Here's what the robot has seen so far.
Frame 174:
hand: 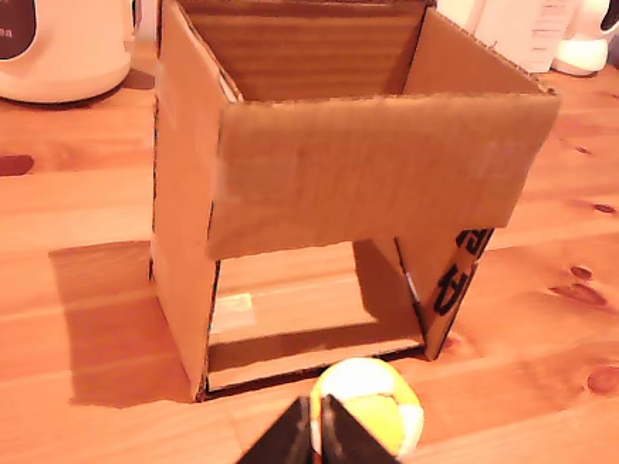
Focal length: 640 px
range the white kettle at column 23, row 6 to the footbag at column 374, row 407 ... 0.382 m.
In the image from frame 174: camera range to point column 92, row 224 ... 0.432 m.
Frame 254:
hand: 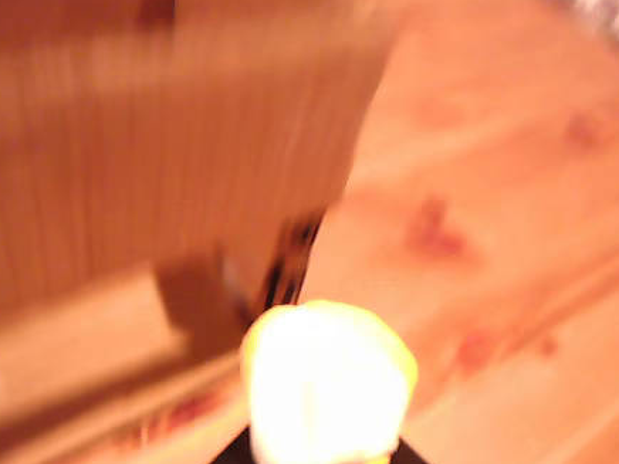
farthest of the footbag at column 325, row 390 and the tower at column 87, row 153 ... The tower.
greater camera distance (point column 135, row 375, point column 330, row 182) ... Point column 135, row 375.
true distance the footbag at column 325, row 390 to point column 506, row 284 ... 0.311 m.
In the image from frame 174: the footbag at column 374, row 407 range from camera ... 0.304 m.
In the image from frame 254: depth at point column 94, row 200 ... 0.158 m.
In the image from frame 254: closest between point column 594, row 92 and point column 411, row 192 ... Point column 411, row 192.
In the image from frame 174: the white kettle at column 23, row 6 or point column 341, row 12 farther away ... The white kettle at column 23, row 6.
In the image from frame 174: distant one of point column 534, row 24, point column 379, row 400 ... Point column 534, row 24.
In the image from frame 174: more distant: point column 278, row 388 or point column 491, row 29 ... Point column 491, row 29.
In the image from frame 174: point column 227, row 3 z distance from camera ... 0.321 m.
